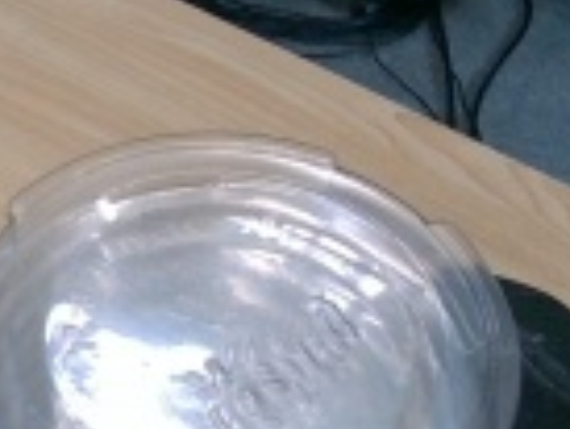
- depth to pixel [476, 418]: 0.3 ft
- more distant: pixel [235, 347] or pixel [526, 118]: pixel [526, 118]
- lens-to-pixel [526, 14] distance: 6.0 ft
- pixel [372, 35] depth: 5.6 ft
